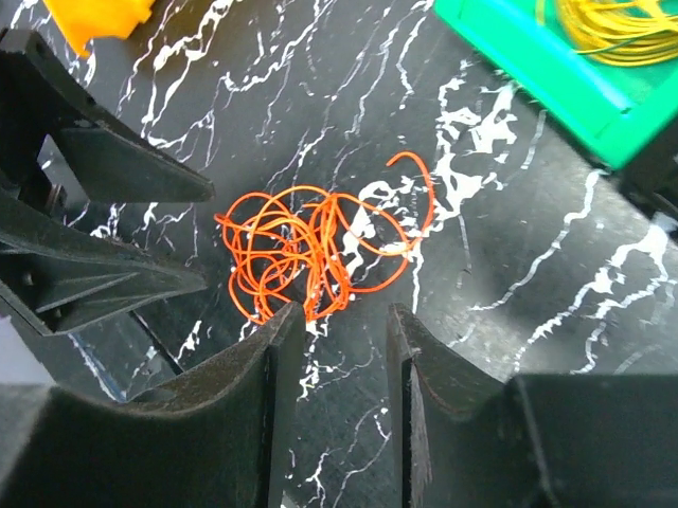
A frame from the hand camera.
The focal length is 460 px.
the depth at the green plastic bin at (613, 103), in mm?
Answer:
186mm
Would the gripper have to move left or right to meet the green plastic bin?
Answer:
Right
